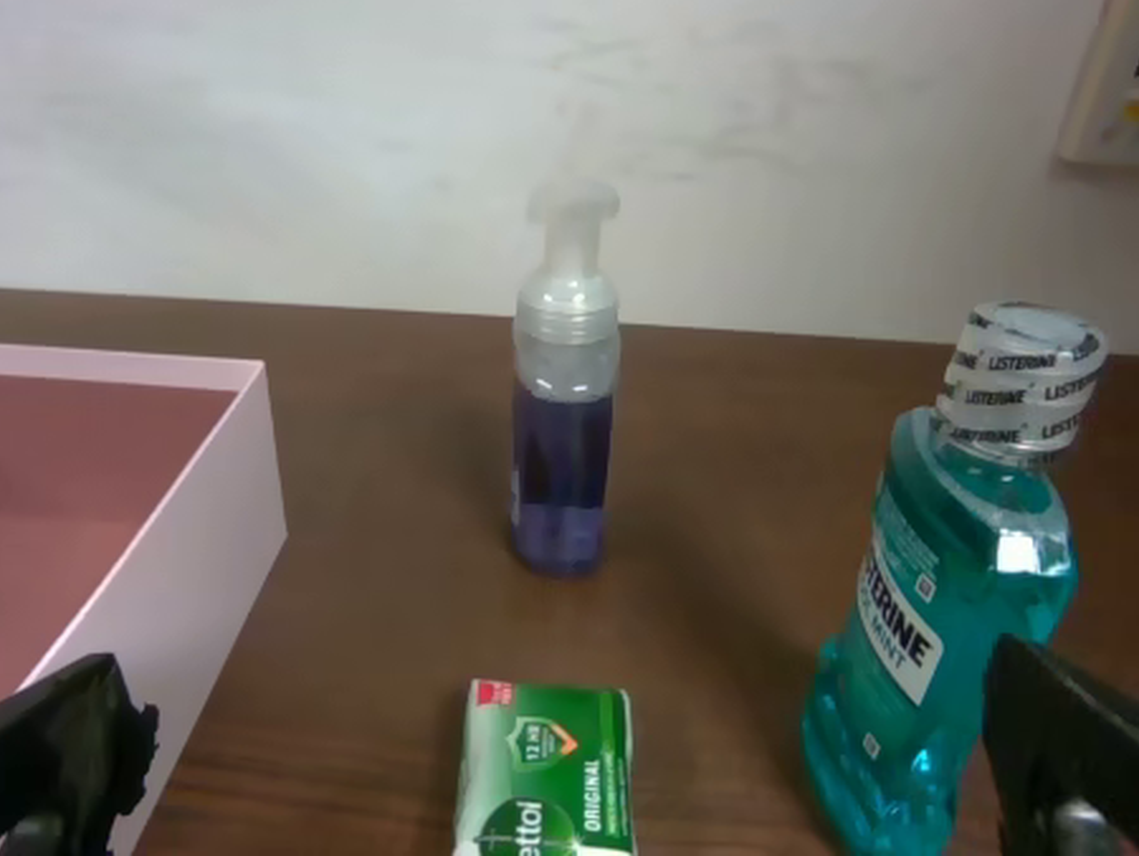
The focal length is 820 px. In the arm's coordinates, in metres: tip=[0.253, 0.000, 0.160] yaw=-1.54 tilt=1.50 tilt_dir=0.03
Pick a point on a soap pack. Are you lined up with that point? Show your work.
Soap pack: pixel (545, 768)
Spot straight below the gripper: below the picture
Gap right in the picture ~ 0.012 m
Gap up in the picture ~ 0.098 m
Picture right, in the arm's axes = (cos(yaw), sin(yaw)) = (cos(-1.54), sin(-1.54)) = (0.031, -1.000)
Picture up, in the arm's axes = (-sin(yaw), cos(yaw)) = (1.000, 0.031)
Move = gap right * picture right + gap up * picture up = 0.012 * (0.031, -1.000) + 0.098 * (1.000, 0.031) = (0.098, -0.009) m
Goal = tip + move = (0.253, 0.000) + (0.098, -0.009) = (0.351, -0.009) m
Distance to move = sqrt(0.098**2 + (-0.009)**2) = 0.098 m
Lined up (within 0.02 m)? 0.098 >= 0.02, so no
